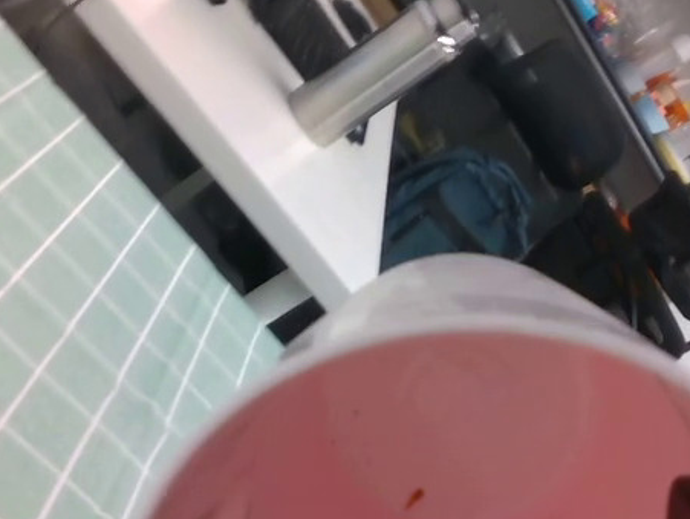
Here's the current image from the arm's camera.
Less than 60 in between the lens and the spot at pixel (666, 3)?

no

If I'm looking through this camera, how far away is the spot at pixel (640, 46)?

245.3 cm

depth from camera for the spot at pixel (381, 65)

91.3 cm

